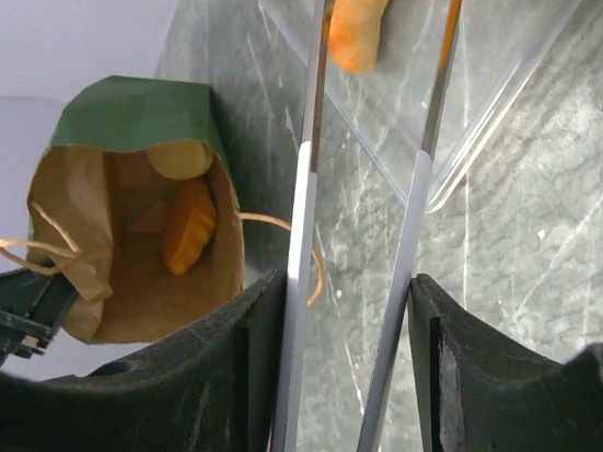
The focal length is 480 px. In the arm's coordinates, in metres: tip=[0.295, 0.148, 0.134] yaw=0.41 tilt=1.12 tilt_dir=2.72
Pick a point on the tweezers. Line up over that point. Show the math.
Tweezers: pixel (373, 417)
Spot straight below the gripper: (573, 241)
Gap right in the picture ~ 0.021 m (as if seen from straight overhead; perspective puts the point's pixel left of the landing spot)
Gap up in the picture ~ -0.034 m
Picture right, in the arm's axes = (cos(yaw), sin(yaw)) = (cos(0.41), sin(0.41)) = (0.917, 0.399)
Picture up, in the arm's axes = (-sin(yaw), cos(yaw)) = (-0.399, 0.917)
Move = gap right * picture right + gap up * picture up = 0.021 * (0.917, 0.399) + (-0.034) * (-0.399, 0.917) = (0.033, -0.023) m
Goal = tip + move = (0.295, 0.148) + (0.033, -0.023) = (0.328, 0.125) m
Distance to move = sqrt(0.033**2 + (-0.023)**2) = 0.040 m
Lined up before the move (within 0.02 m)? 0.040 >= 0.02, so no
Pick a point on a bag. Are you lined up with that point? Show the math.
Bag: pixel (102, 195)
Spot straight below the gripper: (573, 241)
Gap right in the picture ~ -0.352 m
Gap up in the picture ~ 0.006 m
Picture right, in the arm's axes = (cos(yaw), sin(yaw)) = (cos(0.41), sin(0.41)) = (0.917, 0.399)
Picture up, in the arm's axes = (-sin(yaw), cos(yaw)) = (-0.399, 0.917)
Move = gap right * picture right + gap up * picture up = -0.352 * (0.917, 0.399) + 0.006 * (-0.399, 0.917) = (-0.325, -0.135) m
Goal = tip + move = (0.295, 0.148) + (-0.325, -0.135) = (-0.030, 0.013) m
Distance to move = sqrt((-0.325)**2 + (-0.135)**2) = 0.352 m
Lined up (within 0.02 m)? 0.352 >= 0.02, so no
